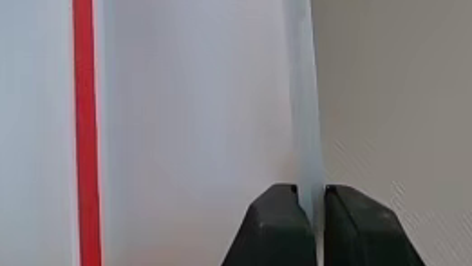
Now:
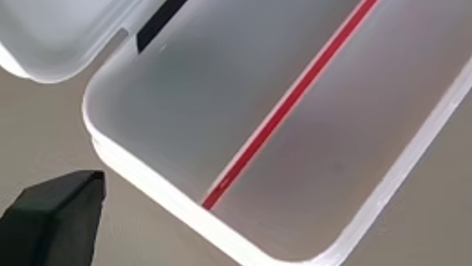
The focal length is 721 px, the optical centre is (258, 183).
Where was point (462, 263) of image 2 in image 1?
out of view
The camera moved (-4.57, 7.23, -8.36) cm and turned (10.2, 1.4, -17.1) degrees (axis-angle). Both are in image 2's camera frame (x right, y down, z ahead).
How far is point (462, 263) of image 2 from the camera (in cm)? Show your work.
Same point in image 1: out of view, so can't triangulate
Depth ≈ 20.0 cm
